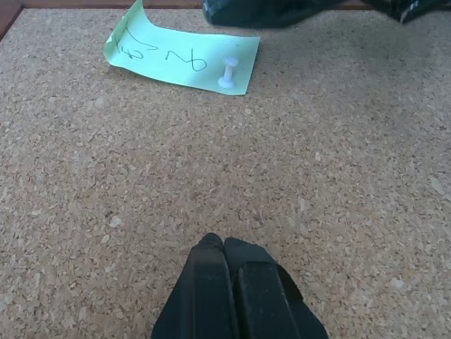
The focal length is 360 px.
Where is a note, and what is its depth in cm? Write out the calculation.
Position in the image: (179, 56)
Endpoints: (114, 29), (251, 73)
Apparent size = √((251 − 114)² + (73 − 29)²) = 144 px
True size ≈ 6.9 cm
Distance from the camera = focal length × true size ÷ apparent size = 360 × 6.9 ÷ 144 = 17.2 cm
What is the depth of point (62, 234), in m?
0.112
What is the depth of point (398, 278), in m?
0.102
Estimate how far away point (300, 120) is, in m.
0.146
